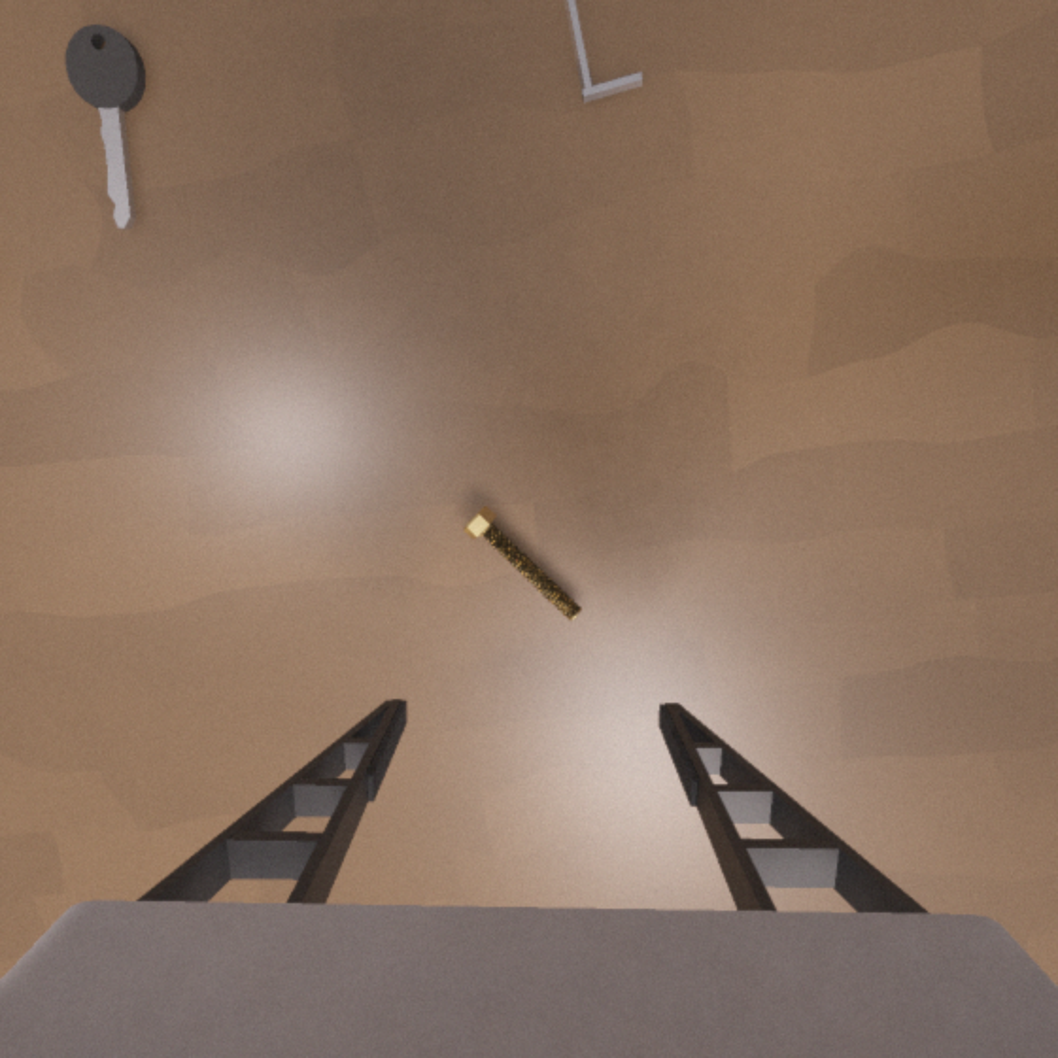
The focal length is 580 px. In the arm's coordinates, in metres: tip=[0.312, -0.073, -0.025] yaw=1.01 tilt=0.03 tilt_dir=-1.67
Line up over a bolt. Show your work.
Bolt: at (520, 562)
Spot straight below the gripper: (536, 650)
Gap right in the picture ≈ -0.005 m
Gap up in the picture ≈ 0.032 m
Picture right, in the arm's axes = (cos(yaw), sin(yaw)) = (cos(1.01), sin(1.01)) = (0.532, 0.847)
Picture up, in the arm's axes = (-sin(yaw), cos(yaw)) = (-0.847, 0.532)
Move = gap right * picture right + gap up * picture up = -0.005 * (0.532, 0.847) + 0.032 * (-0.847, 0.532) = (-0.030, 0.013) m
Target = tip + move = (0.312, -0.073) + (-0.030, 0.013) = (0.282, -0.060) m
Distance to move = sqrt((-0.030)^2 + 0.013^2) = 0.033 m
Lined up to begin with (within 0.02 m)? 0.033 >= 0.02, so no
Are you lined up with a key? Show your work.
Key: at (112, 97)
Spot straight below the gripper: (536, 650)
Gap right in the picture ≈ -0.119 m
Gap up in the picture ≈ 0.163 m
Picture right, in the arm's axes = (cos(yaw), sin(yaw)) = (cos(1.01), sin(1.01)) = (0.532, 0.847)
Picture up, in the arm's axes = (-sin(yaw), cos(yaw)) = (-0.847, 0.532)
Move = gap right * picture right + gap up * picture up = -0.119 * (0.532, 0.847) + 0.163 * (-0.847, 0.532) = (-0.201, -0.014) m
Target = tip + move = (0.312, -0.073) + (-0.201, -0.014) = (0.111, -0.087) m
Distance to move = sqrt((-0.201)^2 + (-0.014)^2) = 0.201 m
Lined up (within 0.02 m)? 0.201 >= 0.02, so no
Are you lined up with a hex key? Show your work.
Hex key: at (584, 63)
Spot straight below the gripper: (536, 650)
Gap right in the picture ≈ 0.011 m
Gap up in the picture ≈ 0.170 m
Picture right, in the arm's axes = (cos(yaw), sin(yaw)) = (cos(1.01), sin(1.01)) = (0.532, 0.847)
Picture up, in the arm's axes = (-sin(yaw), cos(yaw)) = (-0.847, 0.532)
Move = gap right * picture right + gap up * picture up = 0.011 * (0.532, 0.847) + 0.170 * (-0.847, 0.532) = (-0.138, 0.100) m
Target = tip + move = (0.312, -0.073) + (-0.138, 0.100) = (0.174, 0.027) m
Distance to move = sqrt((-0.138)^2 + 0.100^2) = 0.170 m
Lined up (within 0.02 m)? 0.170 >= 0.02, so no
